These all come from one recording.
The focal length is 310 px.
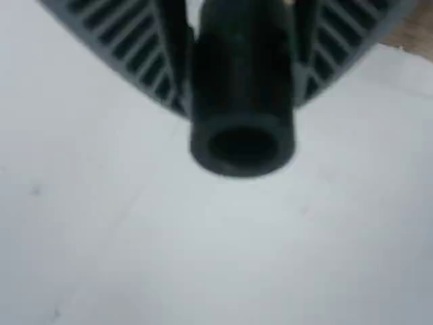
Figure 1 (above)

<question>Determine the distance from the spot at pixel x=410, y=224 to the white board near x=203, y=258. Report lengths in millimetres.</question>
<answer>~167 mm</answer>
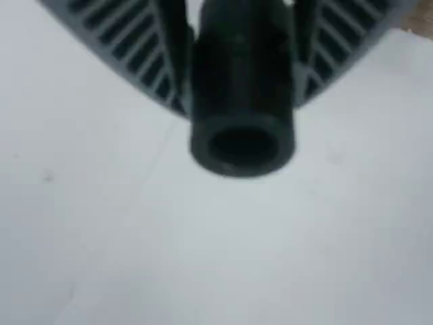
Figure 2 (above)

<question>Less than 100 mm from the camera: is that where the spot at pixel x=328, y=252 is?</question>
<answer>Nope</answer>
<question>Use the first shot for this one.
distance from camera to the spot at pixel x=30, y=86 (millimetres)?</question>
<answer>~206 mm</answer>
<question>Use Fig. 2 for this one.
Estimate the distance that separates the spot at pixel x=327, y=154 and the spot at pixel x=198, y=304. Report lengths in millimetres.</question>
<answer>~157 mm</answer>
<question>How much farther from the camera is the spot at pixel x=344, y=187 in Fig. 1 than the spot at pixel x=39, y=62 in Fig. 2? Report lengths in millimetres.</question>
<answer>31 mm</answer>
